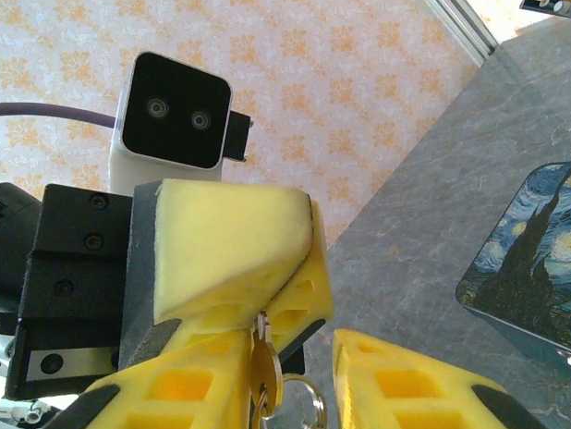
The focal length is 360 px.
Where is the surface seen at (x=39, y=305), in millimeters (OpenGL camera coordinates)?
(-77, -29, -114)

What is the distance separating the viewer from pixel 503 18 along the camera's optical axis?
63.8 centimetres

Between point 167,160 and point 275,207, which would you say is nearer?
point 275,207

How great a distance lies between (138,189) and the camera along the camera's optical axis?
0.376 feet

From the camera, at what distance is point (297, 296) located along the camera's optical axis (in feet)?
0.287

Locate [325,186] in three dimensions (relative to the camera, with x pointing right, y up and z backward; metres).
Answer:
(0.080, 0.056, -0.718)

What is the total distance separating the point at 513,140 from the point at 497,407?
47.1cm

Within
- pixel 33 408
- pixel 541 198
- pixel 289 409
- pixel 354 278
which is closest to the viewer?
pixel 541 198

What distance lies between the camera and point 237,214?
80 mm

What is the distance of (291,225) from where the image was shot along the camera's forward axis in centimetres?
7.6

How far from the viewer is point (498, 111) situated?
0.505 m

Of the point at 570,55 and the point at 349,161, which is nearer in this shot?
the point at 570,55

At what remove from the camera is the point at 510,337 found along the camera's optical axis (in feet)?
0.809

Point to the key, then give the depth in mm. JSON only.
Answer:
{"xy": [263, 361], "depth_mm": 88}

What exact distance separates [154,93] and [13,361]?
0.105m

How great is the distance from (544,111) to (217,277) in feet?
1.641

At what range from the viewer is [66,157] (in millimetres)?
617

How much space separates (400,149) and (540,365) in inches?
21.13
